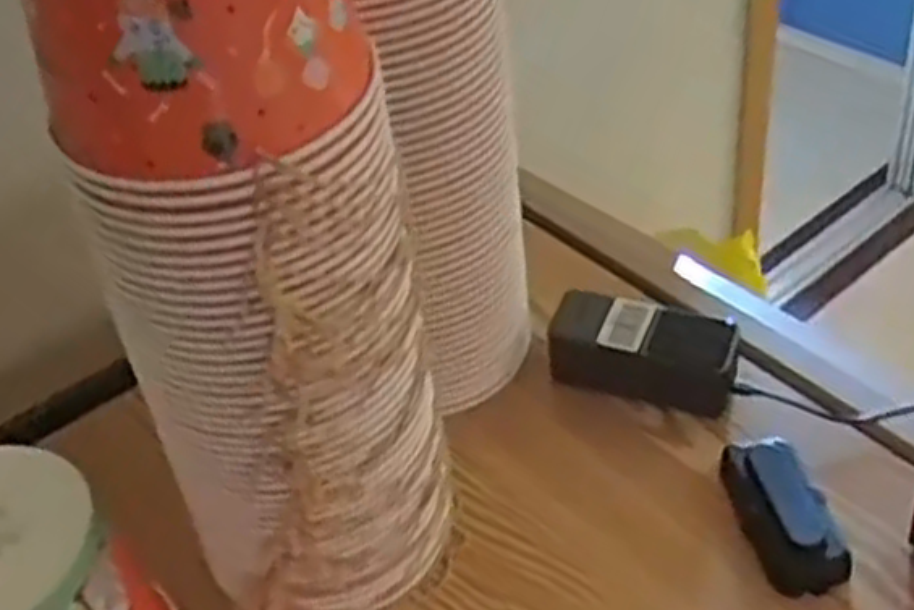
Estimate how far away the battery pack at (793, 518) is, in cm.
70.7
